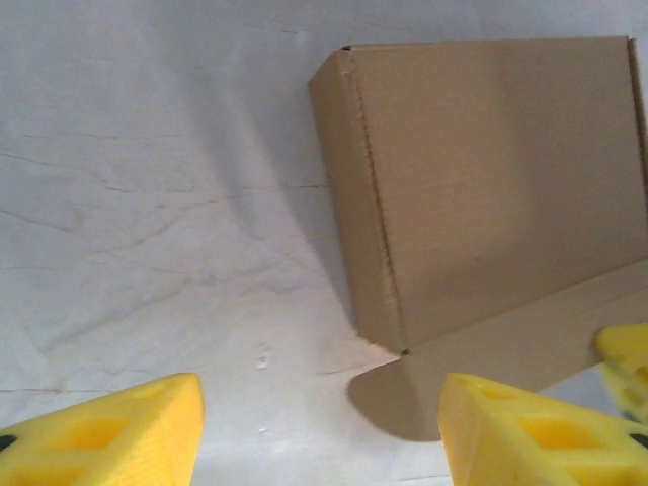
> Estimate how far pixel [321, 92] lies from pixel [168, 317] in the physical scene.
About 129 mm.
> depth of pixel [321, 92]
About 194 mm.
> Check if pixel [170, 337] is closer to camera than pixel [335, 208].
Yep.
> which one closer to camera, pixel [174, 404] or the box @ [496, 171]?
Pixel [174, 404].
> Estimate how far from the lens pixel [168, 317] is.
About 182 mm.
> Estimate how far pixel [222, 361] lies from the box @ [496, 171] in the physical scene.
About 166 mm.
> I'd like the distance from the camera to pixel [222, 361].
About 191 mm.
